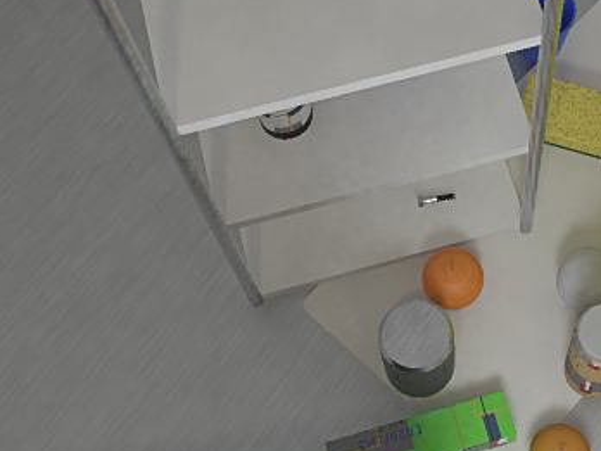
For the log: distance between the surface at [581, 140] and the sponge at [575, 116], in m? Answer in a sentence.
The distance of the surface at [581, 140] from the sponge at [575, 116] is about 0.03 m.

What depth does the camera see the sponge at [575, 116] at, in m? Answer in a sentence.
The z-distance from the camera to the sponge at [575, 116] is 1.32 m.

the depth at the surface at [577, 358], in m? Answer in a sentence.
The surface at [577, 358] appears at a camera distance of 1.14 m.

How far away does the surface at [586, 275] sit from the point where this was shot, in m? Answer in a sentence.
The camera sees the surface at [586, 275] at a depth of 1.21 m.

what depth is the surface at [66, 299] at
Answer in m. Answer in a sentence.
The surface at [66, 299] lies at roughly 1.35 m from the camera.

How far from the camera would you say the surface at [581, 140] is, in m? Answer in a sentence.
Along the camera's viewing axis, the surface at [581, 140] is 1.30 m out.

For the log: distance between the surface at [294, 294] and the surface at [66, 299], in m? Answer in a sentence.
Taking depth into account, the surface at [294, 294] and the surface at [66, 299] are 0.24 m apart.

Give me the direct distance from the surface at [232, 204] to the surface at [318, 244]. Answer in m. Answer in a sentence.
The direct distance between the surface at [232, 204] and the surface at [318, 244] works out to 0.22 m.

